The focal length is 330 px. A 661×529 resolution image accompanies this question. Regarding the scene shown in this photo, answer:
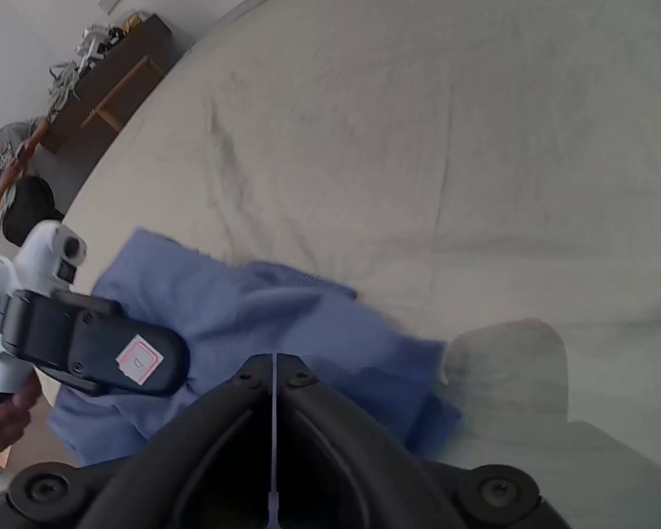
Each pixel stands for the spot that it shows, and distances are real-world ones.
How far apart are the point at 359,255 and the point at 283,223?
6.8 centimetres

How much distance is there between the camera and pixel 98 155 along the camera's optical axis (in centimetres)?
173.4

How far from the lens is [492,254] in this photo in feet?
0.46

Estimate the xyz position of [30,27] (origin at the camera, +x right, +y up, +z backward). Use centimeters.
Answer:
(-194.6, 153.7, -107.5)

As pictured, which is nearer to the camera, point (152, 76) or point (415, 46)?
point (415, 46)

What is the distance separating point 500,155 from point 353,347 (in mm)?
127

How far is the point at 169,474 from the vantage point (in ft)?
0.17

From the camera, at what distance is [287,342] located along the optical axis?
0.15 m

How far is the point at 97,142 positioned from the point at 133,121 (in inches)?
54.55

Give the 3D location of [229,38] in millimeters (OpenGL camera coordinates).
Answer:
(-253, 604, -697)

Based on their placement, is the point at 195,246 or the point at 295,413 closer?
the point at 295,413

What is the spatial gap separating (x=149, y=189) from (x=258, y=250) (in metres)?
0.27

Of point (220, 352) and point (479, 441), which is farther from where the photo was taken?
point (220, 352)

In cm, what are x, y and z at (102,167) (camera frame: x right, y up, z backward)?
(-61.8, 25.3, -70.6)

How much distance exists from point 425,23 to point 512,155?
0.21 metres

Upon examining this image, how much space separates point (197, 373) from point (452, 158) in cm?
18.1

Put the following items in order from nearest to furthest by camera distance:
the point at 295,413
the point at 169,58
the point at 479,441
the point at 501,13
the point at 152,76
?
the point at 295,413
the point at 479,441
the point at 501,13
the point at 152,76
the point at 169,58

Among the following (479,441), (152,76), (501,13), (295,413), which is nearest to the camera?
(295,413)

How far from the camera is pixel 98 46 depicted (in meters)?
0.98

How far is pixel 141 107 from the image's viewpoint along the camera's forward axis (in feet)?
2.79

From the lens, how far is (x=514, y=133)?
0.16 meters

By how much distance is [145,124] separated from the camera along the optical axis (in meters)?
0.66

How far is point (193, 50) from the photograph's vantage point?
0.96 metres
